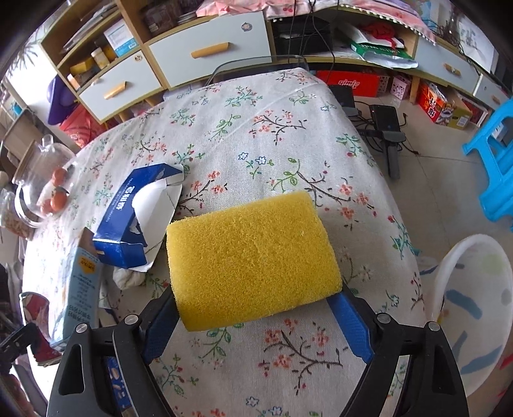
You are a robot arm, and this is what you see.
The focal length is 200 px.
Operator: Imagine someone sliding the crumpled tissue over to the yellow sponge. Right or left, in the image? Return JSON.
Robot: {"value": "right"}
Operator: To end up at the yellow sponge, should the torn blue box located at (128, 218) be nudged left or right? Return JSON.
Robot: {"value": "right"}
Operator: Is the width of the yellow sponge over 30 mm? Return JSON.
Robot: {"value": true}
